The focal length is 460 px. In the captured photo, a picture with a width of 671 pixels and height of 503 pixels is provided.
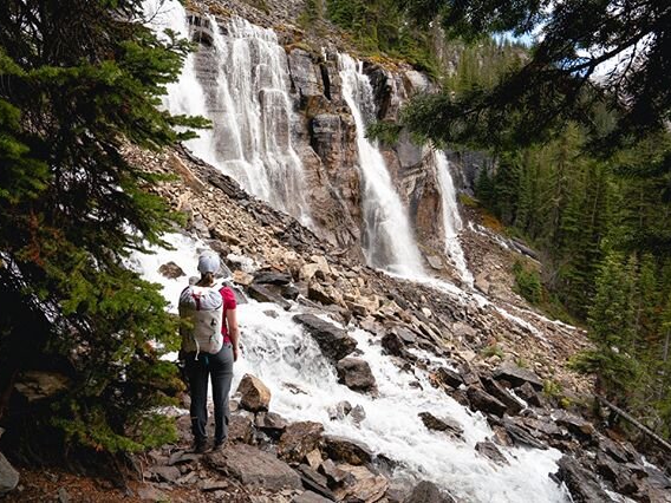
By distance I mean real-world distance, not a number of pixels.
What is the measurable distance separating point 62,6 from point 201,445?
4.22m

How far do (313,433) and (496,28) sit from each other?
5333mm

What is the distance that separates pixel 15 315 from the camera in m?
3.15

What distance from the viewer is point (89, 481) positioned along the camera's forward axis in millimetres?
3402

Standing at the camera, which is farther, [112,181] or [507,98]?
[507,98]

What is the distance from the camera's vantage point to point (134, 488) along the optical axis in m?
3.75

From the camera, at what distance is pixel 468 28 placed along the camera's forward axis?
4.99 metres

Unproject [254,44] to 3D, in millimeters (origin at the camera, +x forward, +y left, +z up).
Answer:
(26549, 4673, 11953)

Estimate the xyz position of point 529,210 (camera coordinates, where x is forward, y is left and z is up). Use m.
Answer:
(52.23, -21.64, 4.55)

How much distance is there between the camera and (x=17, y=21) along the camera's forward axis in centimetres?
304

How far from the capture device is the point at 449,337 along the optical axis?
53.2 feet

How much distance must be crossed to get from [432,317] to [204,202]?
32.5 ft

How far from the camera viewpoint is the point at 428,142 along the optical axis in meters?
5.67

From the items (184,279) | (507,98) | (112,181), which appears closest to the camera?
(112,181)

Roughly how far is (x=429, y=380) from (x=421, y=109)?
677 cm

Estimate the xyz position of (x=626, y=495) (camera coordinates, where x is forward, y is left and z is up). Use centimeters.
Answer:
(914, -564, -473)

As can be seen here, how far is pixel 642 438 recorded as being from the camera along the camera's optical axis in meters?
15.2

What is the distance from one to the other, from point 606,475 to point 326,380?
6.17m

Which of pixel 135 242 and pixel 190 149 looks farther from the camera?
pixel 190 149

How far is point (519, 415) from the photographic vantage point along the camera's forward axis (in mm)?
10955

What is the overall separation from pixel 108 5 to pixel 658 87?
181 inches

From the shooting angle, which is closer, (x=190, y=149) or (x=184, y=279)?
(x=184, y=279)

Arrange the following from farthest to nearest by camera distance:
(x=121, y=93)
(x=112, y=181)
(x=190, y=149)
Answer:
(x=190, y=149) > (x=112, y=181) > (x=121, y=93)
